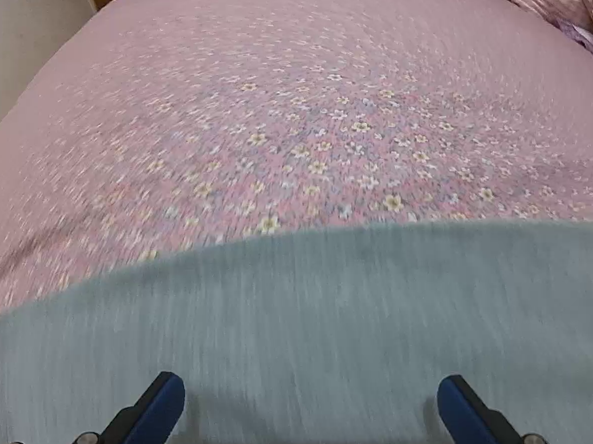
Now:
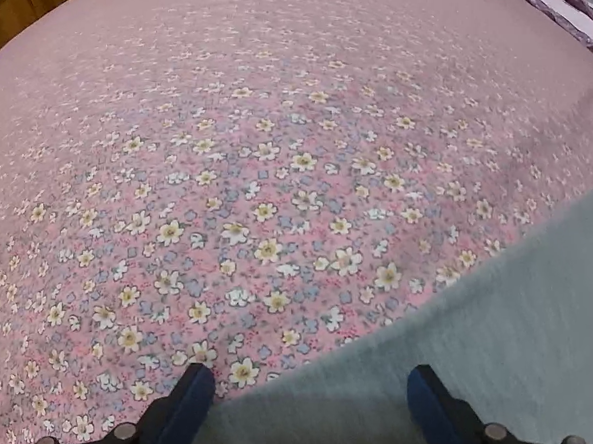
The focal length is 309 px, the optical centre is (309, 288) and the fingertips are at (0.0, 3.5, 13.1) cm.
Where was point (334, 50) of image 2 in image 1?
[412, 68]
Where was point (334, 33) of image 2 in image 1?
[419, 57]
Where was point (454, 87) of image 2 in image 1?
[499, 116]
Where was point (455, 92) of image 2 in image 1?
[498, 119]
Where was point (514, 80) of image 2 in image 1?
[561, 128]
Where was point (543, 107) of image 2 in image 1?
[579, 153]
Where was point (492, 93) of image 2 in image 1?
[532, 130]
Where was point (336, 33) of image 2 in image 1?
[420, 57]
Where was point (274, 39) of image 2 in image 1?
[372, 49]
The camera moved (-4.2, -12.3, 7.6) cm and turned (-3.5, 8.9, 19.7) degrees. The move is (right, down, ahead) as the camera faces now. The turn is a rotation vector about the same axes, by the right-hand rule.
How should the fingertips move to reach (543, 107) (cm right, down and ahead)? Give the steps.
Match in image 1: (579, 153)
Lens distortion: too large to triangulate
Depth: about 14.5 cm
Right of the camera: about 16.9 cm
Down from the camera: about -13.2 cm
Offset = (right, down, depth) - fingertips = (16.9, -13.2, 14.5) - (0.0, 3.5, 13.1) = (16.9, -16.7, 1.4) cm
Would closing now pinch that exact spot? no
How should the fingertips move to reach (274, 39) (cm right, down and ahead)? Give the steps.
Match in image 1: (372, 49)
Lens distortion: too large to triangulate
Depth: about 15.1 cm
Right of the camera: about -2.3 cm
Down from the camera: about -16.3 cm
Offset = (right, down, depth) - fingertips = (-2.3, -16.3, 15.1) - (0.0, 3.5, 13.1) = (-2.3, -19.8, 2.0) cm
Would closing now pinch that exact spot? no
